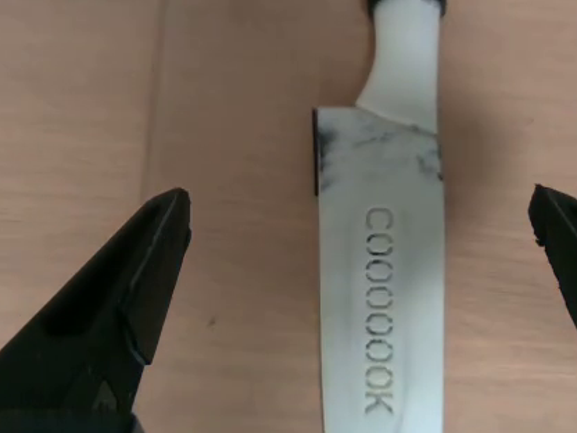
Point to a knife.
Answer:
(x=382, y=239)
